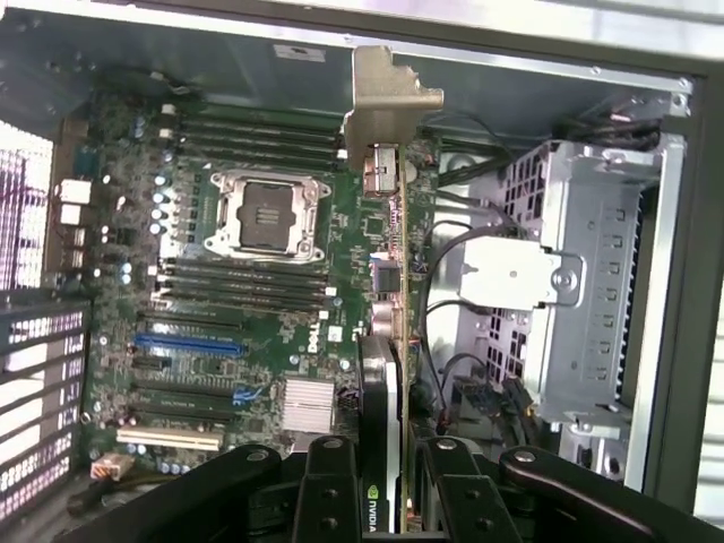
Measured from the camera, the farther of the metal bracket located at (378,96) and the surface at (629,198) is the surface at (629,198).
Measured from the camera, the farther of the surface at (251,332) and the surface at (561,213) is the surface at (251,332).
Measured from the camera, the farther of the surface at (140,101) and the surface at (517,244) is the surface at (140,101).
